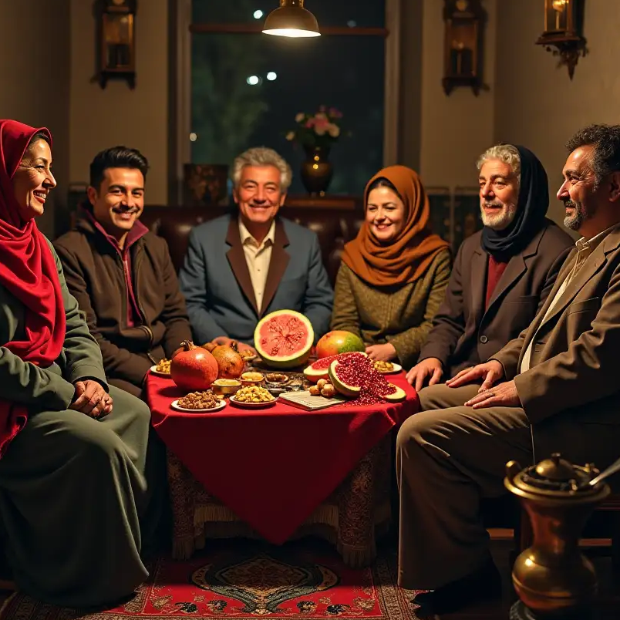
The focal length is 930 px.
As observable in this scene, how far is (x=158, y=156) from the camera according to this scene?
6.76m

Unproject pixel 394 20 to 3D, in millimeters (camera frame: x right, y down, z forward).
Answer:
(652, -2236, 7175)

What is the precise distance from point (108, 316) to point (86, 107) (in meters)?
2.72

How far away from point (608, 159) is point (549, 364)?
79 cm

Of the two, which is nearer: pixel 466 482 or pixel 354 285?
pixel 466 482

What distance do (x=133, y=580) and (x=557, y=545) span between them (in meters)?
1.61

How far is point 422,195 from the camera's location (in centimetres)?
490

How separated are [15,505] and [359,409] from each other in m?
1.33

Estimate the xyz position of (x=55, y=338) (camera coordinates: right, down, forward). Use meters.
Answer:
(-1.01, 0.11, 3.69)

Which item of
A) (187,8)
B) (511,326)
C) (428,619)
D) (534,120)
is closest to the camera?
(428,619)

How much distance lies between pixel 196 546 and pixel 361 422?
92cm

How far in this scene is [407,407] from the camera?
146 inches

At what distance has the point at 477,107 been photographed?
22.5ft

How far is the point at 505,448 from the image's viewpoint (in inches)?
138

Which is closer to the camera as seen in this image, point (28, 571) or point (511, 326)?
point (28, 571)

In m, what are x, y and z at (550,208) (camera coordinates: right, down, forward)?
(1.45, -0.61, 5.66)

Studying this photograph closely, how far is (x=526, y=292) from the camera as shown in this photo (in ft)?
13.7

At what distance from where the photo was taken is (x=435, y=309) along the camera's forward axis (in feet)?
15.6

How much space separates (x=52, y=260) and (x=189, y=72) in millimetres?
3691

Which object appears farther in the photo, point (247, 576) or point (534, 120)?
point (534, 120)

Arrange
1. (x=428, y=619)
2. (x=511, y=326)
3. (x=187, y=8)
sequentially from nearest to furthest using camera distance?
(x=428, y=619), (x=511, y=326), (x=187, y=8)

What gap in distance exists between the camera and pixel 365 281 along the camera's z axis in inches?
192

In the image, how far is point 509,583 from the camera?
12.1 ft
